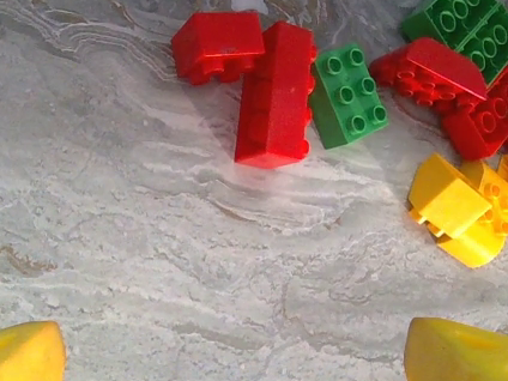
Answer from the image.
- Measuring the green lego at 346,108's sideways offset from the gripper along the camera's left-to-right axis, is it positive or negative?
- Positive.
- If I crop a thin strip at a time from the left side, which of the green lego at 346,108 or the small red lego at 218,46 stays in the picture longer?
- The green lego.
